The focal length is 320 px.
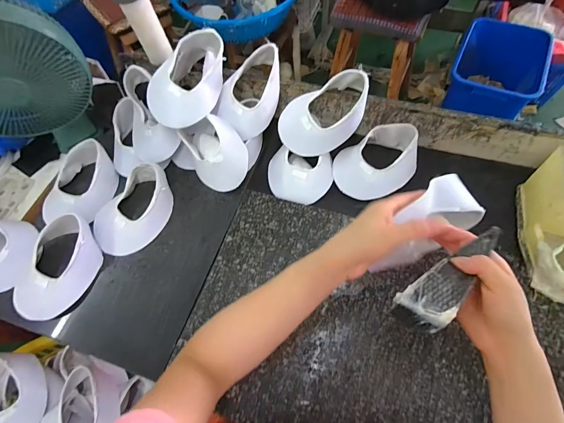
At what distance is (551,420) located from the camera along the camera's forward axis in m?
0.296

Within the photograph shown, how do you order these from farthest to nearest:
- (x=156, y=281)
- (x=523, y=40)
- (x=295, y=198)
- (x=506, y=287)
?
1. (x=523, y=40)
2. (x=295, y=198)
3. (x=156, y=281)
4. (x=506, y=287)

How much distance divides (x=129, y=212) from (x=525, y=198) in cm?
69.2

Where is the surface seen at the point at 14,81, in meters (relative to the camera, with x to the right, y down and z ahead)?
(-0.420, -0.204, 0.504)

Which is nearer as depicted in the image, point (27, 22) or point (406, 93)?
point (27, 22)

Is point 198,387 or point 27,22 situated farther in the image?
point 27,22

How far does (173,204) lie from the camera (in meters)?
0.600

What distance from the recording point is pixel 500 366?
0.313 m

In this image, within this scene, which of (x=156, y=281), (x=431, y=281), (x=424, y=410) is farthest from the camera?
(x=156, y=281)

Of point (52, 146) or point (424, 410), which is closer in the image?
point (424, 410)

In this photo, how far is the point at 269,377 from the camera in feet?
1.475

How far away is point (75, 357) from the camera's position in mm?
691

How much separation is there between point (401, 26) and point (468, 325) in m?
1.132

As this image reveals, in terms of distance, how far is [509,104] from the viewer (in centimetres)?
112.2

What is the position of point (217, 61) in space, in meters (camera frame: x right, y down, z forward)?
(-0.111, -0.257, 0.551)

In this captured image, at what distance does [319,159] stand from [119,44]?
49.70 inches

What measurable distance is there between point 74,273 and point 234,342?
13.30 inches

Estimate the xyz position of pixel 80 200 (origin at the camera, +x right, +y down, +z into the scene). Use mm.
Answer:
(-373, -20, 594)

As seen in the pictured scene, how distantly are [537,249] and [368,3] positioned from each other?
3.404 feet

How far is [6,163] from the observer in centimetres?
69.9

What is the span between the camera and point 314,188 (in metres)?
0.593

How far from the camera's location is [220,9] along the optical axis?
4.288ft

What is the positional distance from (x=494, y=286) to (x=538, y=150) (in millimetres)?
390
